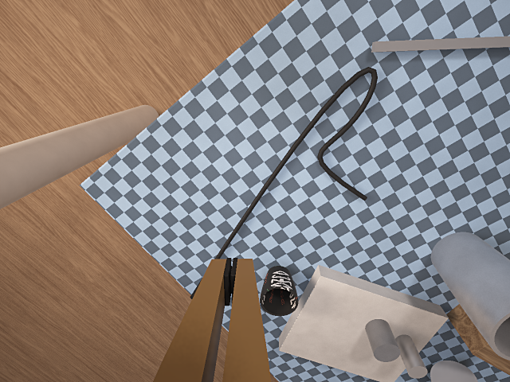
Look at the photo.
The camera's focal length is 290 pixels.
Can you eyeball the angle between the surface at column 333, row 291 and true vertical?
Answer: about 90 deg
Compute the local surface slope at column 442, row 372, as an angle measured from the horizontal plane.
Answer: about 90 deg
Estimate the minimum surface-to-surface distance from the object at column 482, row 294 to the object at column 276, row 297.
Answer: about 7 inches
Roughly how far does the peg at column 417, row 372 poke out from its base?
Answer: about 2 inches
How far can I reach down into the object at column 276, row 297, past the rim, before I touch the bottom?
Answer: about 2 inches
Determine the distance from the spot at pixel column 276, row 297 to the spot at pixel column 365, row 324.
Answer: about 5 inches
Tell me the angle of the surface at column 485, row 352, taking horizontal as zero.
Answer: about 0 deg
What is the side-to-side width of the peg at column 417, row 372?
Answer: about 1 inch
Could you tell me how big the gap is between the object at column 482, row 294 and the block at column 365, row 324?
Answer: about 2 inches
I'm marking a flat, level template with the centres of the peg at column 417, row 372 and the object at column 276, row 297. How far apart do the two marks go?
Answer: about 7 inches
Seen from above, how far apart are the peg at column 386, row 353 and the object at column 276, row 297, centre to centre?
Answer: about 6 inches
